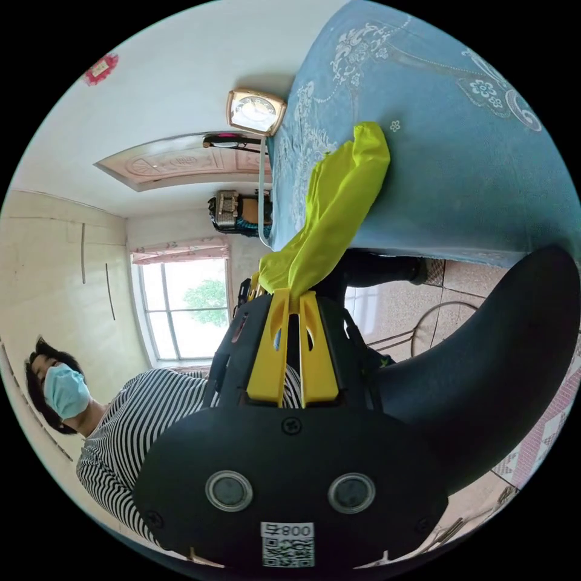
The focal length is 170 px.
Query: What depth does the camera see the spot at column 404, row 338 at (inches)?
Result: 32.4
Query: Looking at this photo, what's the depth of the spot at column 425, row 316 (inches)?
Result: 27.6
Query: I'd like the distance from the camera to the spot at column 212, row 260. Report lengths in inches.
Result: 130.8
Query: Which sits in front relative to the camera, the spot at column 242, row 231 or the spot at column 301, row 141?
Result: spot at column 301, row 141
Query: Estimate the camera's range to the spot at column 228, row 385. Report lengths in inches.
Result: 2.4
